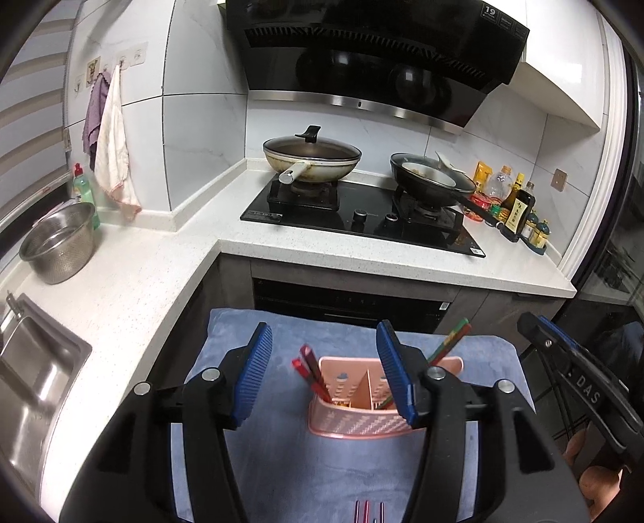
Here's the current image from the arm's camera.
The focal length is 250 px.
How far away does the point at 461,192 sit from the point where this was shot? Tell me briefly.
The point at 461,192 appears at a camera distance of 64.1 cm.
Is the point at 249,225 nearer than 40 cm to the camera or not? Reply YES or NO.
NO
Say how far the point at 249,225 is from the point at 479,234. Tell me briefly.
Going straight from the point at 249,225 to the point at 479,234 covers 82.1 cm.
